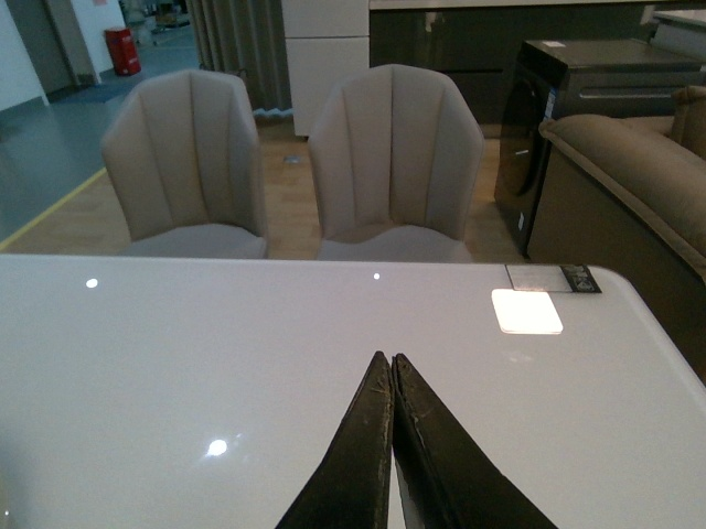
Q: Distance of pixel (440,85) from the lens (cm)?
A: 107.7 centimeters
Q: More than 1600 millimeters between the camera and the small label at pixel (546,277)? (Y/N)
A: N
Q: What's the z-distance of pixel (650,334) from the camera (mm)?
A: 621 millimeters
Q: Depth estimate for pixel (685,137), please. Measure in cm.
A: 141.6 centimeters
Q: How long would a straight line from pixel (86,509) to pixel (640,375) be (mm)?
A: 651 millimeters
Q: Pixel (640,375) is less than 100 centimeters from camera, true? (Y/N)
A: Y
